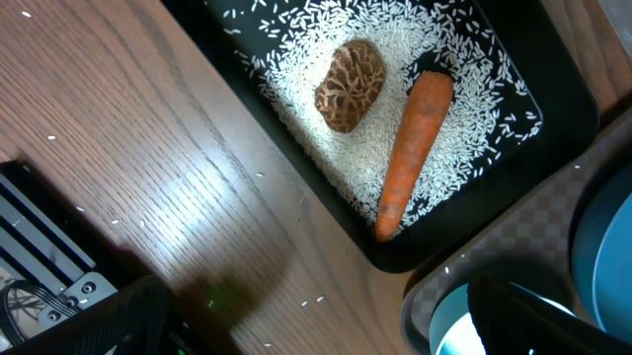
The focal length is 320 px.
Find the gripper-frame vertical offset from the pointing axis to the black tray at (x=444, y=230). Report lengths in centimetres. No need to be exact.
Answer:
Shift 7 centimetres down.
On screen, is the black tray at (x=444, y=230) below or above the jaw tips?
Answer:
The black tray at (x=444, y=230) appears above the jaw tips in the image.
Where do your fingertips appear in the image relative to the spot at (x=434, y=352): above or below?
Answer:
In the image, the fingertips are above the spot at (x=434, y=352).
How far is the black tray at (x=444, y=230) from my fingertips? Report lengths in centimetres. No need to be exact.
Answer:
My estimate: 18 centimetres.
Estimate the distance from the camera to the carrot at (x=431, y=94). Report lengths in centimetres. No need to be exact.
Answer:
About 22 centimetres from the camera.
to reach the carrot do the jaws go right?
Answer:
Yes
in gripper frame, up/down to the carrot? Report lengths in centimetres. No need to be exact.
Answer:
About 3 centimetres up.
